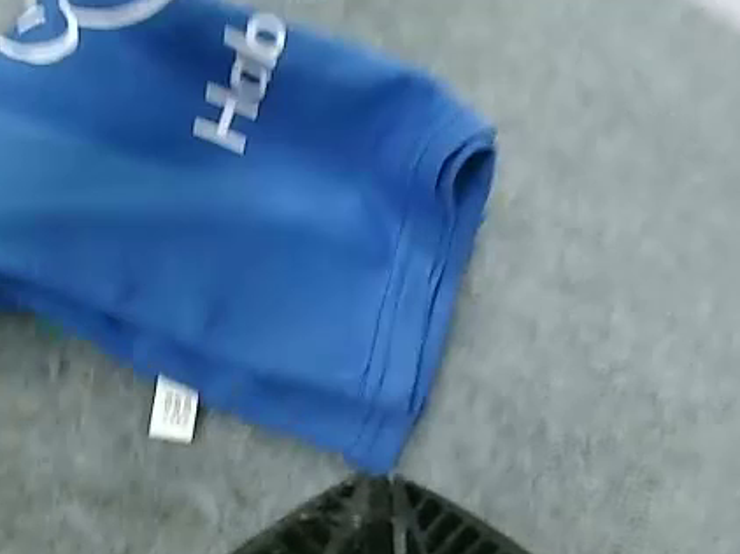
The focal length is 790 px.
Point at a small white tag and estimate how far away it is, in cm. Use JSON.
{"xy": [177, 404], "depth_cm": 27.3}
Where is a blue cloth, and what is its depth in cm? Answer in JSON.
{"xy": [267, 256], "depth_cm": 29.4}
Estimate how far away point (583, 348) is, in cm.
34.8
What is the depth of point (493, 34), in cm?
39.5
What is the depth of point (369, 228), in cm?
31.3
